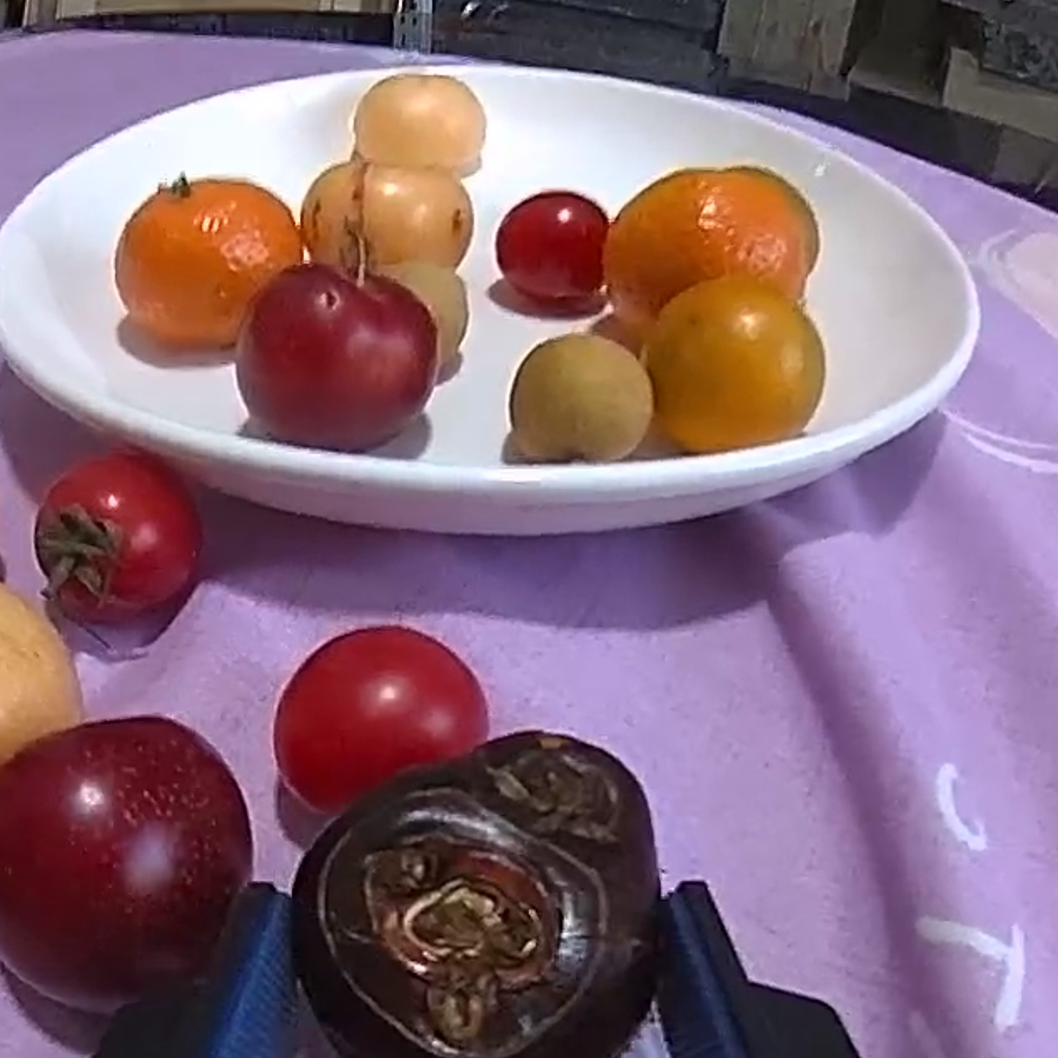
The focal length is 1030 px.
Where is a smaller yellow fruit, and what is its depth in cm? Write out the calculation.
Pixel: (584, 399)
Edges: (509, 397), (653, 397)
Apparent span = 653 − 509 = 144 px
Physical span ≈ 2.9 cm
Depth = focal length × physical span / apparent span = 1030 × 2.9 / 144 = 20.7 cm
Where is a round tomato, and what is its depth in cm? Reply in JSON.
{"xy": [556, 232], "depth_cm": 24.4}
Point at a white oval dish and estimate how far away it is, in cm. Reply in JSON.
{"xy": [890, 301], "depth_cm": 24.4}
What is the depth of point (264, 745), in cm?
16.9
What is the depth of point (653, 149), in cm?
32.3
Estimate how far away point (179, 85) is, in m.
0.45
